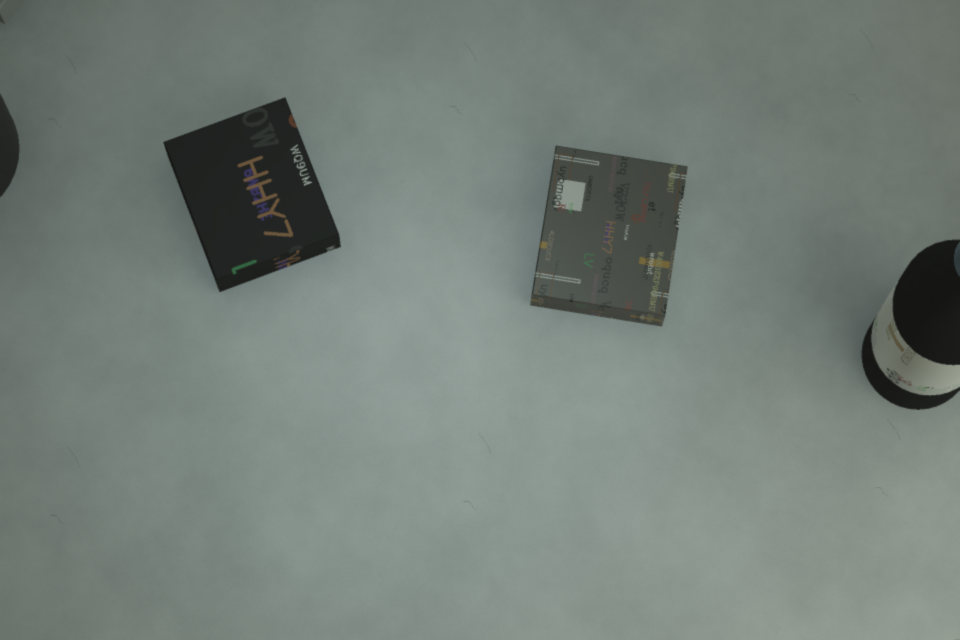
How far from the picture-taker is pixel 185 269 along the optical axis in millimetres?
1653

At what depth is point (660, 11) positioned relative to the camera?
5.546 feet

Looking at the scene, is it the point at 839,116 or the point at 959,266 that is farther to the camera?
the point at 839,116

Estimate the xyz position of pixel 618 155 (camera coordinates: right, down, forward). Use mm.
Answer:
(76, -90, 1645)

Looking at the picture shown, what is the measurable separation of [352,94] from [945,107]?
1.084 ft

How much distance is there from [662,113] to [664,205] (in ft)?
0.214

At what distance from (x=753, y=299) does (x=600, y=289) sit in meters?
0.089

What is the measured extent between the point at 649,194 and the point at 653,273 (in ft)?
0.145

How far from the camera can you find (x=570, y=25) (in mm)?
1688

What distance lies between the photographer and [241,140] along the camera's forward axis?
1.641 meters

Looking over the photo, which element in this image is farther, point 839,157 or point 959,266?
point 839,157

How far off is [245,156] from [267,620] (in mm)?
251

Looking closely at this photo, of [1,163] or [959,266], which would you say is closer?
[959,266]

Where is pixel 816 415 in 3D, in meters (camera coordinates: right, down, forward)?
(0.183, 0.052, 1.639)

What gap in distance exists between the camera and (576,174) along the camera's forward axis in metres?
1.642

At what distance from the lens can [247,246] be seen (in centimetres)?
162.8

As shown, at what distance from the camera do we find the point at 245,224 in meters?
1.630

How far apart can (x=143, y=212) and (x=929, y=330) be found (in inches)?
17.49

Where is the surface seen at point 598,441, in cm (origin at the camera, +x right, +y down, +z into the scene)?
(6.4, 6.6, 163.5)

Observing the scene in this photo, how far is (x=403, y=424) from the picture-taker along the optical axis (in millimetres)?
1635

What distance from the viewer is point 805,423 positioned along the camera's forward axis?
163.8 cm
